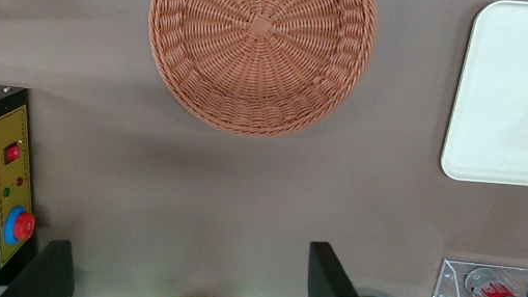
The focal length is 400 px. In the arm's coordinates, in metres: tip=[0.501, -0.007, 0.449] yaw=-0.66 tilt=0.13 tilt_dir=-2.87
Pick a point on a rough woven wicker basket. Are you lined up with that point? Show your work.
Rough woven wicker basket: pixel (264, 8)
Spot straight below the gripper: (236, 75)
Offset right in the image ≈ 0.039 m
Offset up in the image ≈ 0.091 m
Image right, in the arm's axes = (cos(yaw), sin(yaw)) = (cos(-0.66), sin(-0.66)) = (0.790, -0.613)
Image up, in the arm's axes = (-sin(yaw), cos(yaw)) = (0.613, 0.790)
Move = offset right × image right + offset up × image up = 0.039 × (0.790, -0.613) + 0.091 × (0.613, 0.790) = (0.087, 0.048) m
Target = tip + move = (0.501, -0.007) + (0.087, 0.048) = (0.588, 0.041) m
Distance to move = √(0.087² + 0.048²) = 0.099 m
Lined up (within 0.02 m)? 0.099 ≥ 0.02, so no
